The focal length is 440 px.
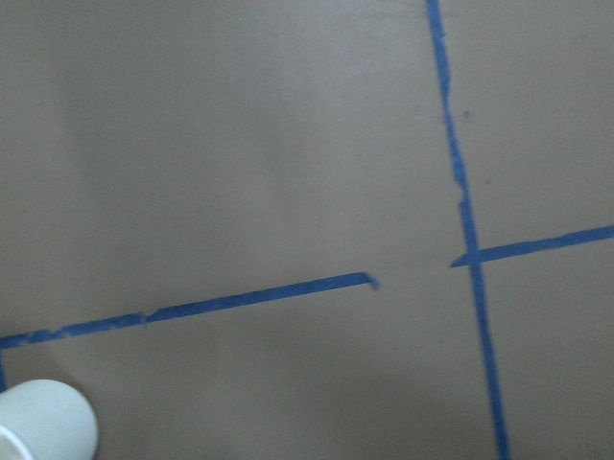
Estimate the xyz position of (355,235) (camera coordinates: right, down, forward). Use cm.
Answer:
(3.7, 0.5, 34.0)

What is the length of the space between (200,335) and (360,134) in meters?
0.198

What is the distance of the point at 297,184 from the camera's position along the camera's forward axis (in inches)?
13.41

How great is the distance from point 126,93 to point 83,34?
0.188 feet

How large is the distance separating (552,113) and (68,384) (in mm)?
428

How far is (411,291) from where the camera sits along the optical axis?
34.0cm

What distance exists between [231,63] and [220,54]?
12mm

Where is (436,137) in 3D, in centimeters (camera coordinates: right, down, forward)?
(9.8, -6.9, 33.8)

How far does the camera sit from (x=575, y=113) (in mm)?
335

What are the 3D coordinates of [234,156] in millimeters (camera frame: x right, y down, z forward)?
(-56, -55, 341)

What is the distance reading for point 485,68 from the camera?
1.104 ft

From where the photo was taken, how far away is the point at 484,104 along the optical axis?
0.337 meters

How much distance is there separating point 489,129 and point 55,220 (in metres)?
0.342

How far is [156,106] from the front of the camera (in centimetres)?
34.0

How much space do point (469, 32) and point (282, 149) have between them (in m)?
0.168

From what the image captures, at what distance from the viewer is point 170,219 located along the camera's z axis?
34.1cm

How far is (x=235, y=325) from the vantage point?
1.123ft

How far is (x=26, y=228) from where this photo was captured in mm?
343
